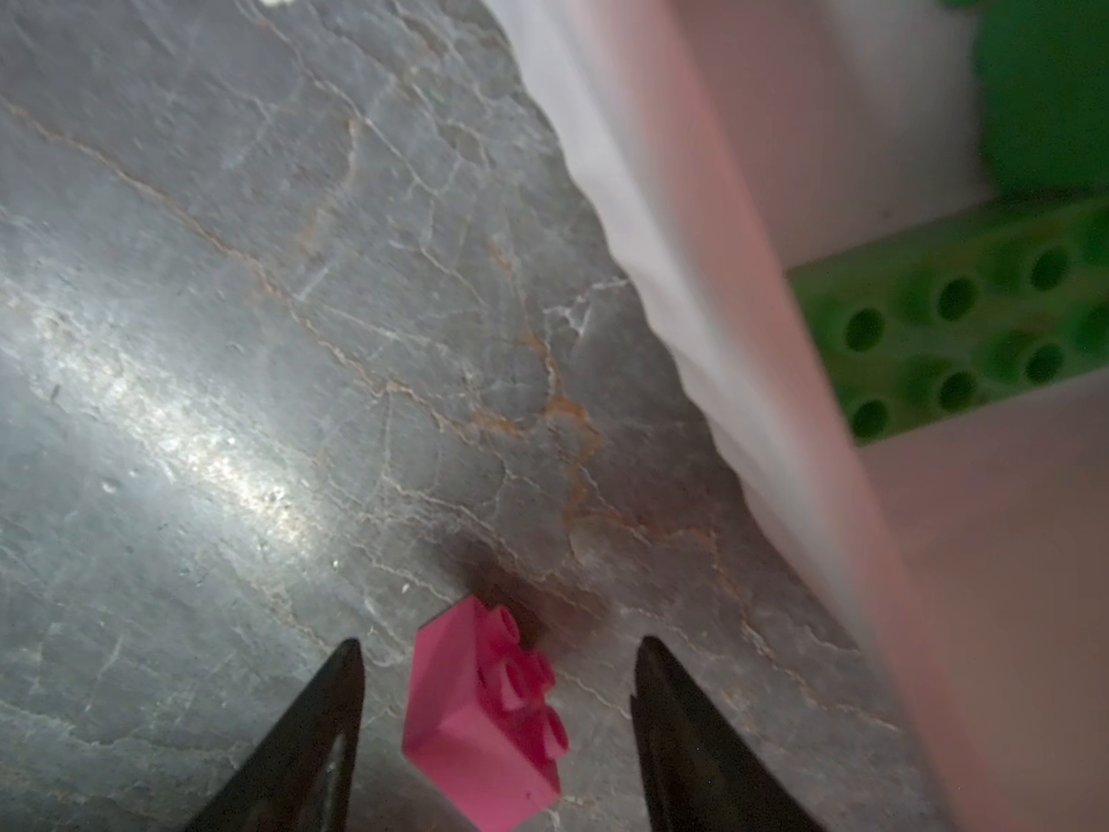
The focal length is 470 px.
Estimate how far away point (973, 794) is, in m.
0.054
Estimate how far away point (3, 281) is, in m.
0.094
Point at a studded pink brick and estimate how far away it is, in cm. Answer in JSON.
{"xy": [483, 726], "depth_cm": 9.3}
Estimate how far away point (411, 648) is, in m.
0.124
